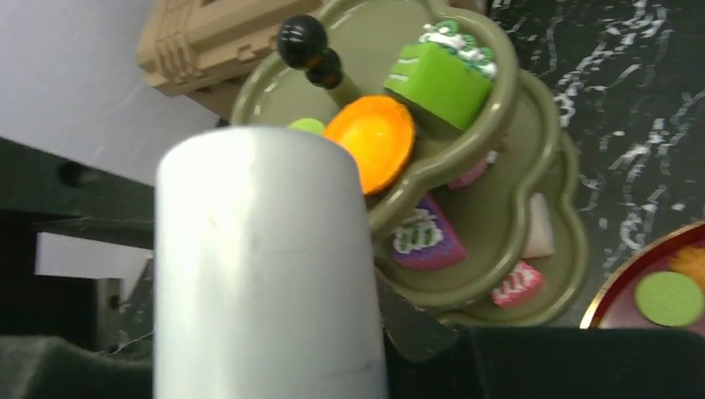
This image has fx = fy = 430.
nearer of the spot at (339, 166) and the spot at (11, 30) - the spot at (339, 166)
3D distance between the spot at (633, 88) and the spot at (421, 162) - 13 inches
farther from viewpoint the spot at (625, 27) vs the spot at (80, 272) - the spot at (80, 272)
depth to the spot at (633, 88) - 18 inches
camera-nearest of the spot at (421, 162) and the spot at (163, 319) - the spot at (163, 319)
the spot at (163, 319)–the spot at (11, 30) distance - 28 inches
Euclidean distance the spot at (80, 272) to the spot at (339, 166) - 32 inches
